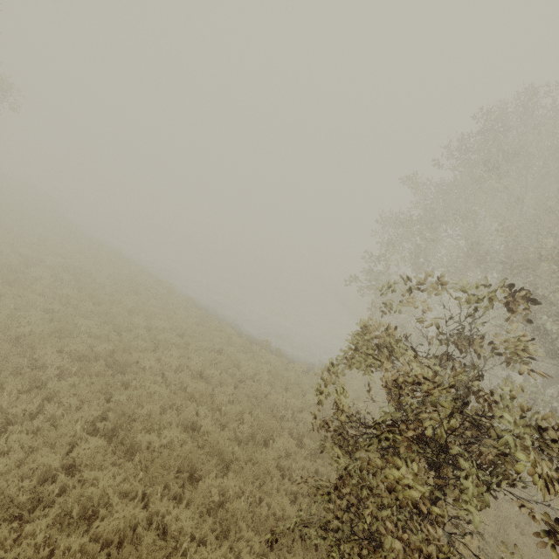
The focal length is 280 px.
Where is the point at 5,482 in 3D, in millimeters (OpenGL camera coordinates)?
(-4244, -3147, -4332)

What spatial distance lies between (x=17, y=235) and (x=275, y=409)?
17426 millimetres

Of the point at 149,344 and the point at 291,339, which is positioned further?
the point at 291,339

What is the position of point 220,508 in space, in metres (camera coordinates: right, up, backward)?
(-1.15, -4.47, -5.45)

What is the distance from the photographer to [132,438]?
6406 mm

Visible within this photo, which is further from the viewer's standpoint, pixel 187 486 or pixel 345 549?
pixel 187 486

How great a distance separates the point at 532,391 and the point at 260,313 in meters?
15.9

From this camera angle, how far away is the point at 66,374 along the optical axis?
24.7 ft

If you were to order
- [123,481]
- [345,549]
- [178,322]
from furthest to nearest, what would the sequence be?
[178,322] > [123,481] > [345,549]

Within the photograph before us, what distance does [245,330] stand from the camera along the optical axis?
54.0ft

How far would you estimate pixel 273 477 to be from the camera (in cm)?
694

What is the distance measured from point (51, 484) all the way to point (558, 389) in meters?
19.2

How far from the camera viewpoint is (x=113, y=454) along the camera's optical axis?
20.2 feet

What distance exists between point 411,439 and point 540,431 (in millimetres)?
1099

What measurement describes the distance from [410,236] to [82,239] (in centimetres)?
2280

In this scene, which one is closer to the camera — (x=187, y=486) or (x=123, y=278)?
(x=187, y=486)

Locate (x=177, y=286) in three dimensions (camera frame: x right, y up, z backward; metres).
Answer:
(-7.17, -0.46, -19.69)

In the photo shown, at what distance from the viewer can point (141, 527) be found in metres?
4.82

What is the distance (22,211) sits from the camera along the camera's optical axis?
2172 cm

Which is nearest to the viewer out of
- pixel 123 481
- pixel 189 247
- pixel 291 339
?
pixel 123 481

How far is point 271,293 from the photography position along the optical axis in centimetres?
3188

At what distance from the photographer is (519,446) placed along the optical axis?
226cm
